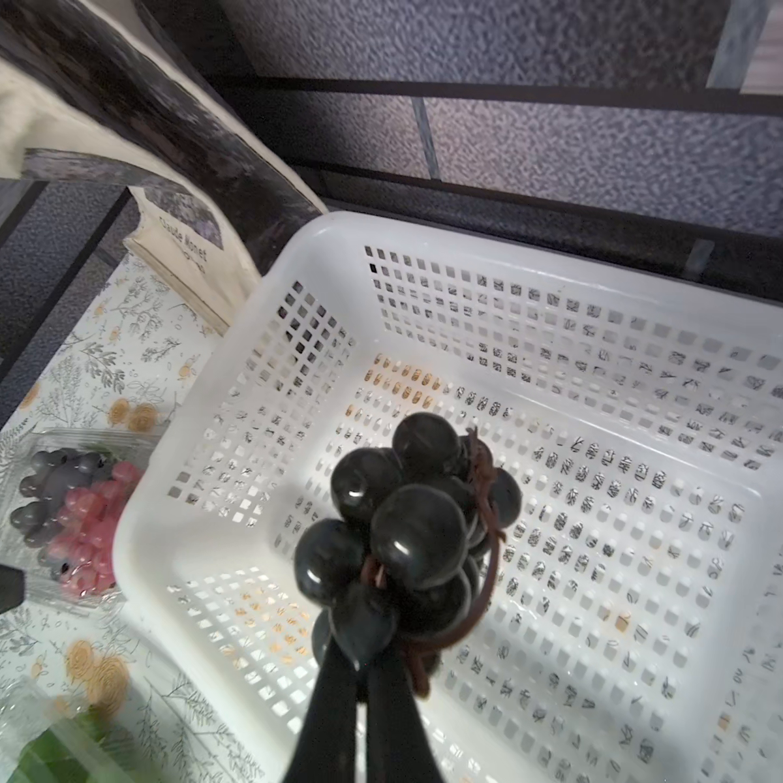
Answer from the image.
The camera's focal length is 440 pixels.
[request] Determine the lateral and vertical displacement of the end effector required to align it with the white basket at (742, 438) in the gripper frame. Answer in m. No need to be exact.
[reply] 0.21 m to the right / 0.04 m down.
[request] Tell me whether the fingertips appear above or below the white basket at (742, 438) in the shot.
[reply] Below.
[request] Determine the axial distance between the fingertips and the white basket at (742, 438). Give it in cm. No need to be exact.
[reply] ~14 cm.
